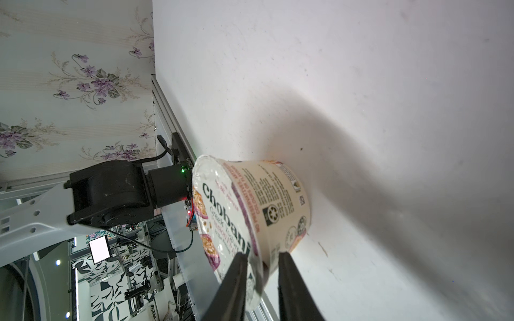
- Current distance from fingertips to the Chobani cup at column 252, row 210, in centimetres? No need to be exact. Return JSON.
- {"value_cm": 3}
